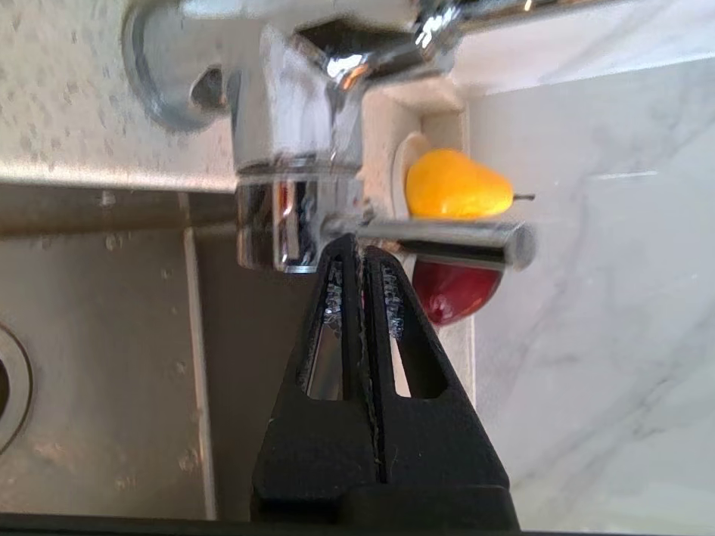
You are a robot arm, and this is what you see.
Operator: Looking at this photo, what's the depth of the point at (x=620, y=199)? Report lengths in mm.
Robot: Approx. 464 millimeters
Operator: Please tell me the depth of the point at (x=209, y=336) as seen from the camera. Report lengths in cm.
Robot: Approx. 48.5 centimeters
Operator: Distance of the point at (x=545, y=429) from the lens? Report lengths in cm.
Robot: Approx. 50.2 centimeters
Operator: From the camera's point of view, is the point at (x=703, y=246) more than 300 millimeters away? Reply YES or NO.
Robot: YES
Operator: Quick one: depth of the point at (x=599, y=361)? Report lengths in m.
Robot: Approx. 0.477 meters
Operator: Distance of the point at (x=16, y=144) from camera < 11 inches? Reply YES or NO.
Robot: YES
